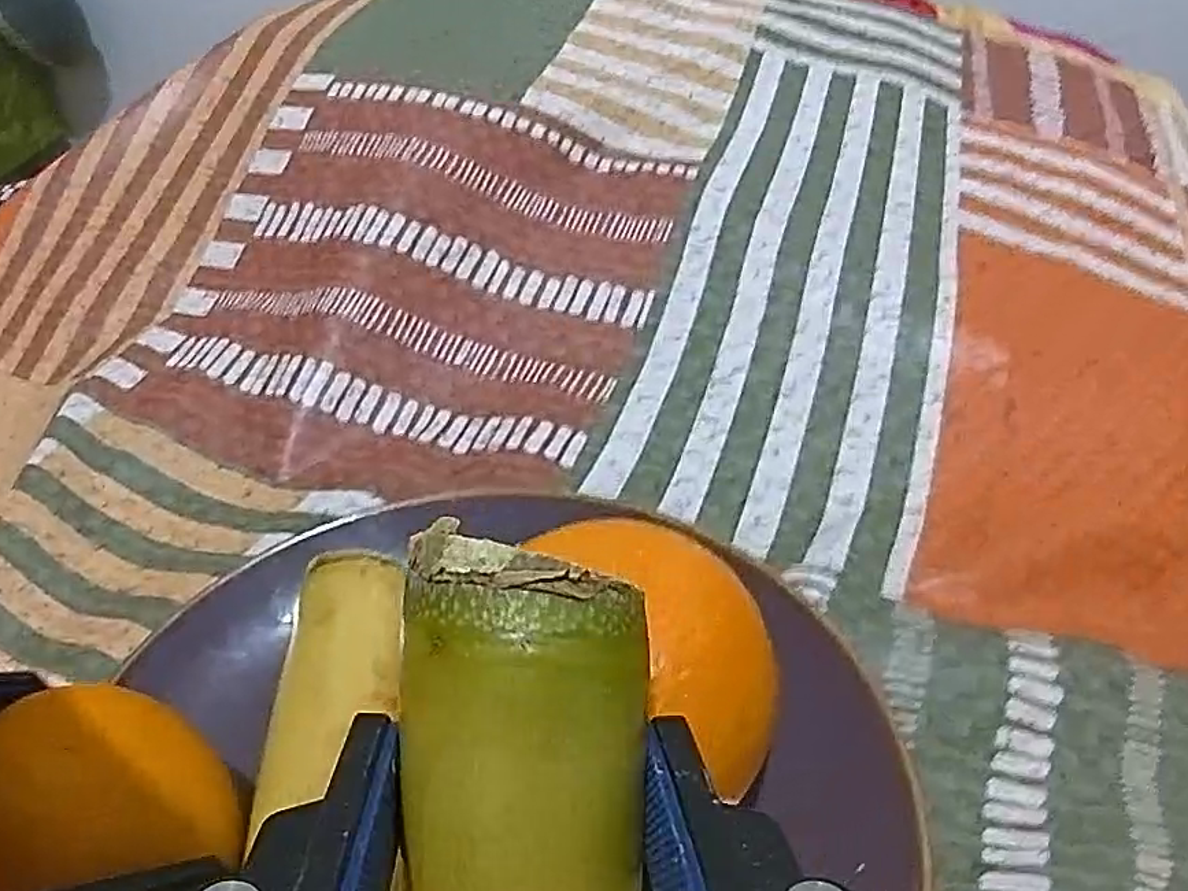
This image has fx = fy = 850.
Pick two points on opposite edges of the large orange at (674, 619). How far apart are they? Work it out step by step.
Actual size ≈ 5.3 cm
Edge pixels: (598, 519), (769, 743)
Size in pixels = √((769 − 598)² + (743 − 519)²) = 282 px
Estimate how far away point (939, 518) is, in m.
0.23
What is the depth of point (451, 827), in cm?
9.8
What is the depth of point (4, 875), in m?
0.13
